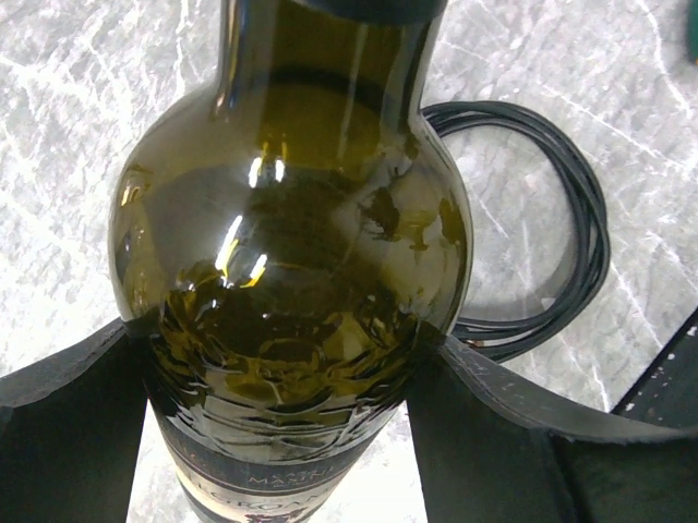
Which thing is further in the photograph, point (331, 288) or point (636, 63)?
point (636, 63)

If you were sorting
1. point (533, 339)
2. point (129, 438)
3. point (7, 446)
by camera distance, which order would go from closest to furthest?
point (7, 446), point (129, 438), point (533, 339)

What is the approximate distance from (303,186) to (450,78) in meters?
0.281

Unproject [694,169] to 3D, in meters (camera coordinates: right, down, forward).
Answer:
(0.218, -0.059, 0.319)

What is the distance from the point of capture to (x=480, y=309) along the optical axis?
12.30 inches

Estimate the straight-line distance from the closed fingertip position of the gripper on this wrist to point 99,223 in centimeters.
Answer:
22.6

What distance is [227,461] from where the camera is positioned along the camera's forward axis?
98mm

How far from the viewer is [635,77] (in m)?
0.320

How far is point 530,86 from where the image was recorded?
31.8cm

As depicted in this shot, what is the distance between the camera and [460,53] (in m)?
0.318

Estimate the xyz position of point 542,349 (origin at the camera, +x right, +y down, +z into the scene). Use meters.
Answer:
(0.124, 0.057, 0.315)

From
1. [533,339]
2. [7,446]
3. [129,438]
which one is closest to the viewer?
[7,446]

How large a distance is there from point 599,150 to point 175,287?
31.8cm

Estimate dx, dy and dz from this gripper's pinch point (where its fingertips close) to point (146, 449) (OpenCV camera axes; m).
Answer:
(-0.117, 0.109, 0.158)

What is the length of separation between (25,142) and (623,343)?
0.424 meters

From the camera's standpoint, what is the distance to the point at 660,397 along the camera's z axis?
0.313 meters

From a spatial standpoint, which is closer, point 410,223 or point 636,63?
point 410,223

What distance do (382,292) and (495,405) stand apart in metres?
0.027

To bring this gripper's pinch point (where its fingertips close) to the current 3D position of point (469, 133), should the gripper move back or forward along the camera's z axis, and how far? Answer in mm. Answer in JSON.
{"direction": "forward", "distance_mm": 168}

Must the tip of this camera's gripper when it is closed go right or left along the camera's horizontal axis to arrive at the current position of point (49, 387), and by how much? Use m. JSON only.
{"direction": "left", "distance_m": 0.032}

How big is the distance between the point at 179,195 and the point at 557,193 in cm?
29.5

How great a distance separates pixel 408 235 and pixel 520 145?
0.269 meters

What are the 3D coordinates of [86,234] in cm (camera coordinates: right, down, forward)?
(-18.1, -1.9, 30.9)

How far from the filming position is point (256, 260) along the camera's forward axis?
68mm

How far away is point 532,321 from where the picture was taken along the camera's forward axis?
297 millimetres

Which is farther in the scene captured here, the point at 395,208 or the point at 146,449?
the point at 146,449

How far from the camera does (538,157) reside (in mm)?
316
